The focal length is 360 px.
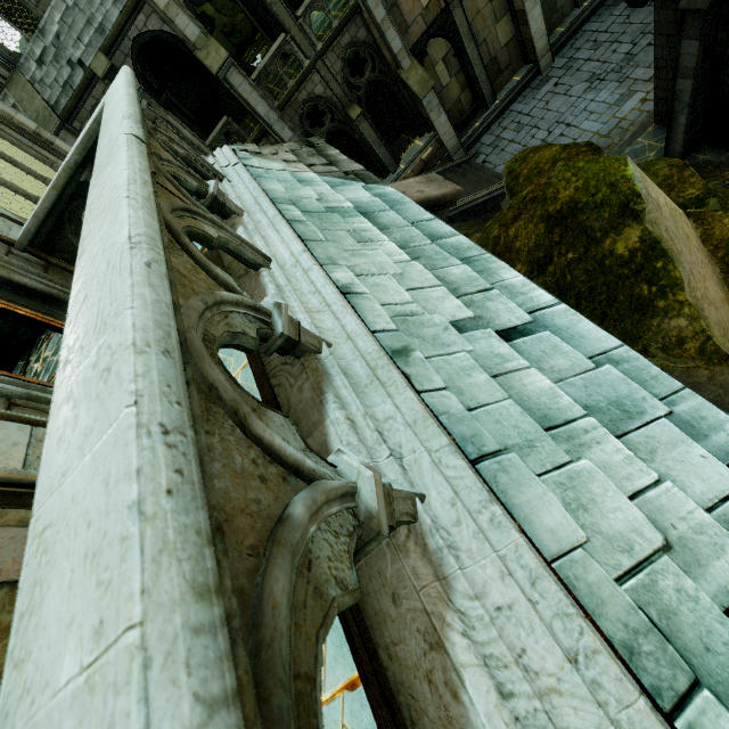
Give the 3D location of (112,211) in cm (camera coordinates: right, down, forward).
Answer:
(-88, -54, 127)

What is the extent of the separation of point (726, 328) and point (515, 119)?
19931 millimetres

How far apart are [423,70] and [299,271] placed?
63.6ft

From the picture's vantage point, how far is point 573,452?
1754mm

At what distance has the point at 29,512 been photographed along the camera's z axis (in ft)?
8.35

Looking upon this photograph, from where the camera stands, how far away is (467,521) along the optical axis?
4.42ft

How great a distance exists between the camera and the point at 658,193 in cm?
438

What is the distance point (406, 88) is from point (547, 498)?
21.1 metres

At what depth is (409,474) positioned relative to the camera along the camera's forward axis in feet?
4.91

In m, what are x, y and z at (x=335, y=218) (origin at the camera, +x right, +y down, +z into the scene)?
(-0.29, -1.45, 3.62)

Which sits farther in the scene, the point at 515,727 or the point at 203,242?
the point at 203,242

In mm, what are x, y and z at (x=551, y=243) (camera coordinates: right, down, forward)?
(2374, -1537, 4617)

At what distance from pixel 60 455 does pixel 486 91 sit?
24646 mm

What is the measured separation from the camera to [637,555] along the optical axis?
4.53ft

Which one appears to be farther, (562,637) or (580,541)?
(580,541)

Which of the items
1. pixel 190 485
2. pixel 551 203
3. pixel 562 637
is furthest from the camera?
pixel 551 203

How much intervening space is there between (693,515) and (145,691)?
2.07m

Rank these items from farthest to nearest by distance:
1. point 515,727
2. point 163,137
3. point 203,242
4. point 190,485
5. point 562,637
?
point 163,137 → point 203,242 → point 562,637 → point 515,727 → point 190,485

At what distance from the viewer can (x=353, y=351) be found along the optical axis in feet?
6.59

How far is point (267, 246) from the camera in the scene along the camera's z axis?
2801mm

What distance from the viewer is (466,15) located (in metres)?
16.6

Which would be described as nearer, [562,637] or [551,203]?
[562,637]

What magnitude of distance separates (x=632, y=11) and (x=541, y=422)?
84.5ft
